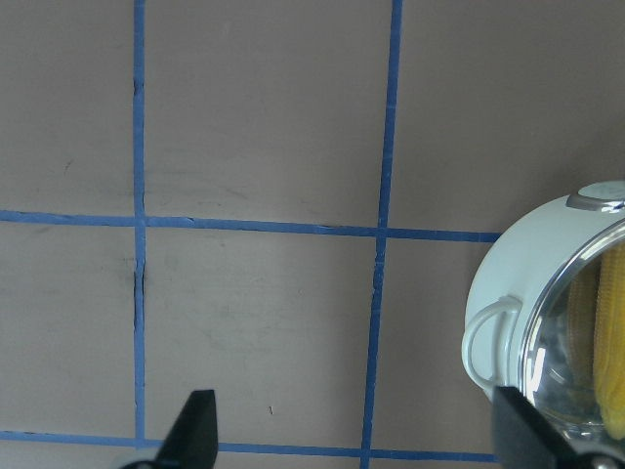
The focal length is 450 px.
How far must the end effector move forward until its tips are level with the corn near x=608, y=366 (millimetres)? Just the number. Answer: 228
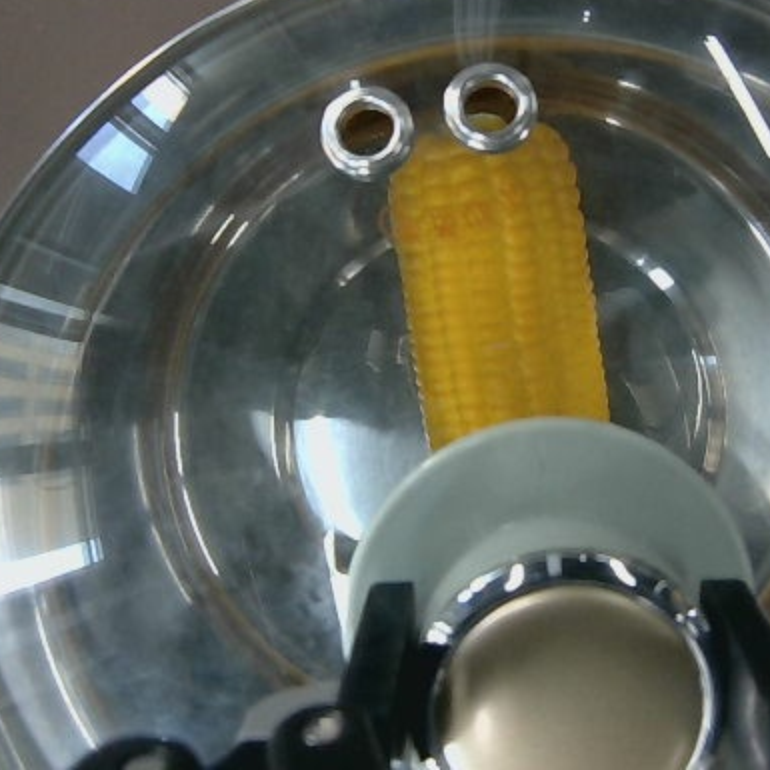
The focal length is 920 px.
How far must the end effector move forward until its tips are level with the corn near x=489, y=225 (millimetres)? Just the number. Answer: 64
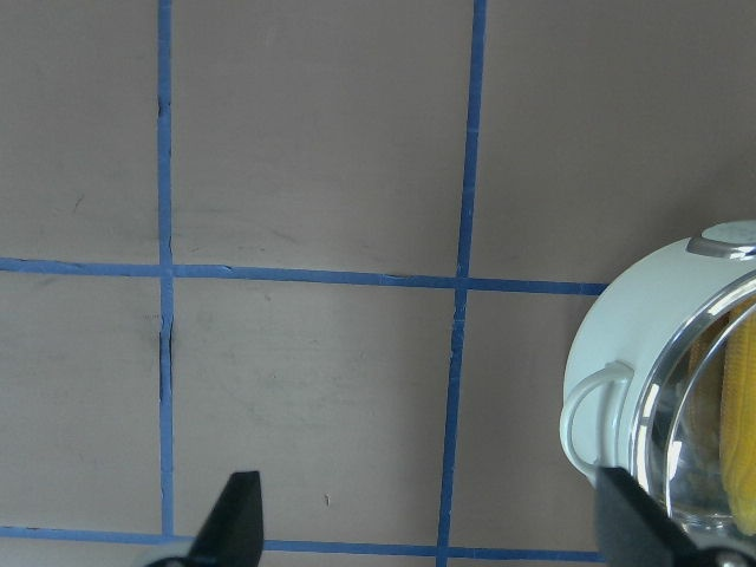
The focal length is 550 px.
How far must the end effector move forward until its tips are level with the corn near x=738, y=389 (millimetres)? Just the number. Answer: 225
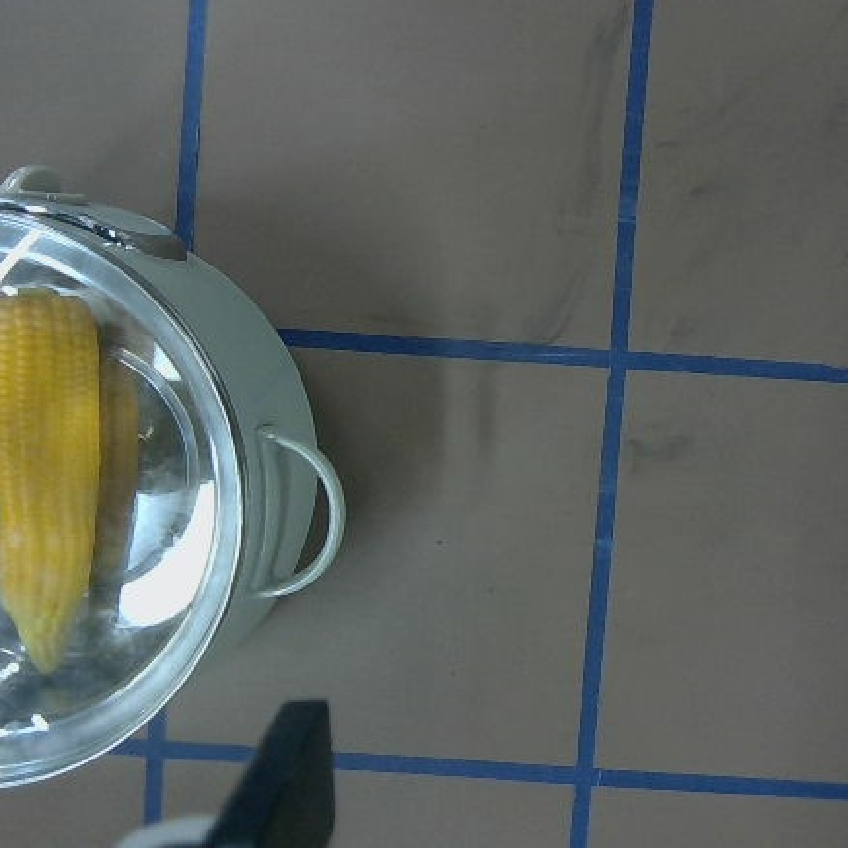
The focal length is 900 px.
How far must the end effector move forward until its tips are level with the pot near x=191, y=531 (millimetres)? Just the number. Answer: 236
